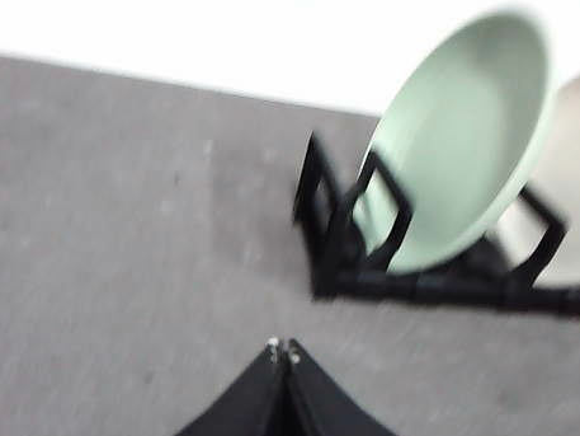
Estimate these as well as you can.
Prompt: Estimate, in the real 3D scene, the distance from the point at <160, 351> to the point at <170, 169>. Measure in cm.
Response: approximately 24.5 cm

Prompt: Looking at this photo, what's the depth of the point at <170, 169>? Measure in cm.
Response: approximately 54.5 cm

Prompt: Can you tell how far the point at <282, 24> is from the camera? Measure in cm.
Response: approximately 74.2 cm

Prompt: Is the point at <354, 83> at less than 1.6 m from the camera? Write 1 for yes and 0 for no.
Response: 1

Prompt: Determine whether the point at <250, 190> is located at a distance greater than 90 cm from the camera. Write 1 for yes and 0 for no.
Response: 0

